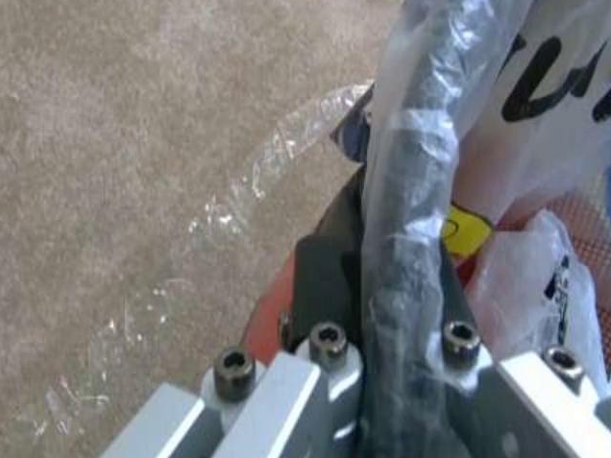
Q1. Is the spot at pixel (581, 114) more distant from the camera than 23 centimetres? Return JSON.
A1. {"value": false}

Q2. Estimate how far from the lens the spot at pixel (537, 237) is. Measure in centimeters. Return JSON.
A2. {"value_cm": 20.9}

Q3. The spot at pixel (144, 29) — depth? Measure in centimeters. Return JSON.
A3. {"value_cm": 54.6}

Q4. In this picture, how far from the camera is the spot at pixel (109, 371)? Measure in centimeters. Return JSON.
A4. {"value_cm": 40.9}

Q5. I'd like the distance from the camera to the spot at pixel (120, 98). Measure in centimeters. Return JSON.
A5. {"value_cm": 50.5}

